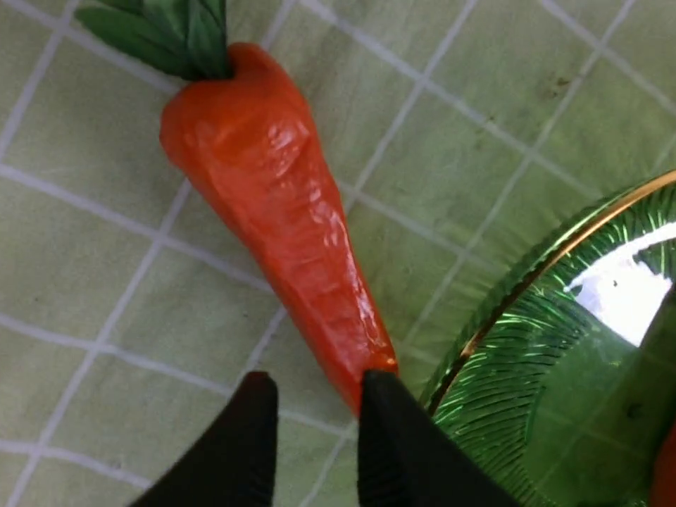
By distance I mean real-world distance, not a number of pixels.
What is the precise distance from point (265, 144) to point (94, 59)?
0.056 metres

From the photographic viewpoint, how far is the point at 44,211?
0.174 m

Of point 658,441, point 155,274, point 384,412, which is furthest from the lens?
point 658,441

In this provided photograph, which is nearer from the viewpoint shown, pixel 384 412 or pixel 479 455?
pixel 384 412

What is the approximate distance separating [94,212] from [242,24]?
0.067 meters

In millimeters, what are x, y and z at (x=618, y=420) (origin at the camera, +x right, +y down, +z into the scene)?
(116, 70, 270)

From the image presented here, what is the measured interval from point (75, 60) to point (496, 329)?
16.1cm

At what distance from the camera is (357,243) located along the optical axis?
20.8cm

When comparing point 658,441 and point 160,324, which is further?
point 658,441

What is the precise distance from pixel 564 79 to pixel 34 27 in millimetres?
159

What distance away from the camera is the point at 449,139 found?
0.206m

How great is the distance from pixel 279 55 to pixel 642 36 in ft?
0.400

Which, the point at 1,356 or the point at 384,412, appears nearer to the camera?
the point at 384,412

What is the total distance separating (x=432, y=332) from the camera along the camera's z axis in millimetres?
228

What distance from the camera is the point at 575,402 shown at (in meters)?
0.259

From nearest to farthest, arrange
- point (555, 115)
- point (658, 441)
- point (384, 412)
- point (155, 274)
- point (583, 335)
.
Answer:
point (384, 412) < point (155, 274) < point (555, 115) < point (583, 335) < point (658, 441)

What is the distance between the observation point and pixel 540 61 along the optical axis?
8.15 inches

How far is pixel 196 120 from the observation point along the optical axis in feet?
0.482

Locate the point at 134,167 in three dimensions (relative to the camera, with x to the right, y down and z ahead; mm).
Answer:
(-58, -24, 178)

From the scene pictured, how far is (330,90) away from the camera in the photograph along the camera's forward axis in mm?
189

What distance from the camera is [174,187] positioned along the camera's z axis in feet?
0.601

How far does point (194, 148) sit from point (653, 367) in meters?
0.211

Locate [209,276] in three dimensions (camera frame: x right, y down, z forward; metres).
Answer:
(-0.040, 0.007, 0.195)
